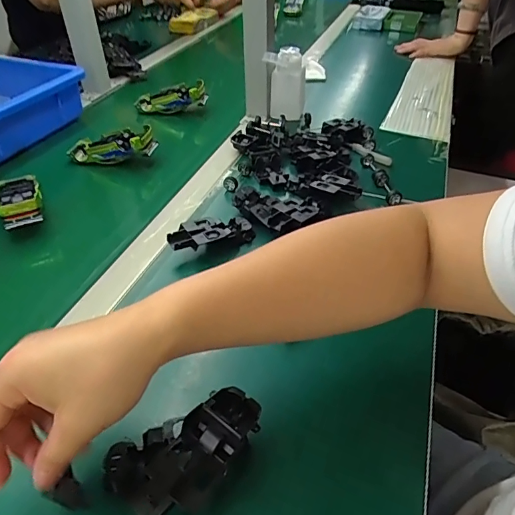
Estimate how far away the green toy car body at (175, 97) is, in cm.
79.5
